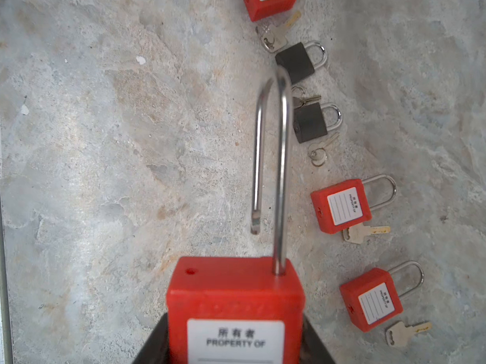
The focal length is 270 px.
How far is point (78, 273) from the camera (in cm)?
23.9
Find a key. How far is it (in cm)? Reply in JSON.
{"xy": [398, 333], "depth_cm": 27.4}
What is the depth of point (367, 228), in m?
0.275
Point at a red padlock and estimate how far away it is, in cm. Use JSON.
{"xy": [340, 204], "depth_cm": 25.2}
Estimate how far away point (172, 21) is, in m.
0.257
